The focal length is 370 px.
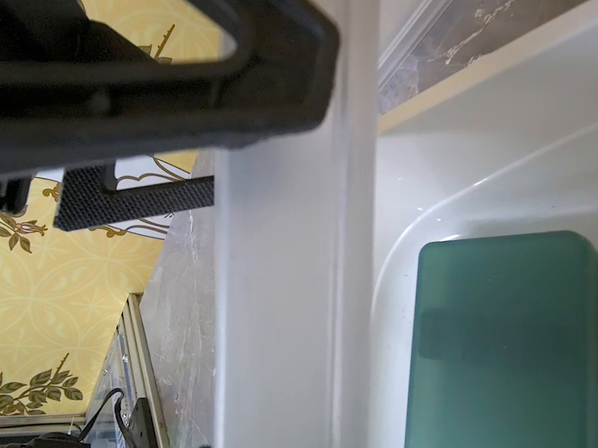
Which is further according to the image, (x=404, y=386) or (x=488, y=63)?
(x=404, y=386)

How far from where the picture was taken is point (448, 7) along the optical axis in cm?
26.1

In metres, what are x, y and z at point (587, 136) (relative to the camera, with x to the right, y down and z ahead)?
(0.106, -0.030, 0.149)

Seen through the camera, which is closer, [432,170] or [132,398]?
[432,170]

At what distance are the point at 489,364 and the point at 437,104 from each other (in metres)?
0.101

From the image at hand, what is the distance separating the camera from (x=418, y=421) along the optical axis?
17.2 cm

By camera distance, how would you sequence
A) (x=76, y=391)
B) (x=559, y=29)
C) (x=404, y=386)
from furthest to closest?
(x=76, y=391) > (x=404, y=386) > (x=559, y=29)

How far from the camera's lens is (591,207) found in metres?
0.169

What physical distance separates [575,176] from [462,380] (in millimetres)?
94

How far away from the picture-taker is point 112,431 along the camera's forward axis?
0.537 meters

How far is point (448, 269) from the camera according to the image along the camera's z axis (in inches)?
7.15

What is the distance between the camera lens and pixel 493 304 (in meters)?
0.163

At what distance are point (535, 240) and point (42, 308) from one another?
0.658 metres

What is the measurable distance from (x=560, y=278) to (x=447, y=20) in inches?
7.00

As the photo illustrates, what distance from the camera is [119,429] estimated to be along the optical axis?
0.498 m

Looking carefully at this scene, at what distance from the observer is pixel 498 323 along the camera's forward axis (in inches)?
6.30

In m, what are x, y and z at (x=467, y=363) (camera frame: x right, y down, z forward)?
(0.073, 0.057, 0.164)

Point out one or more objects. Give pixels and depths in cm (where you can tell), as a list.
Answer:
- frosted translucent pencil case [279, 322]
- dark green case [501, 381]: 15.3 cm
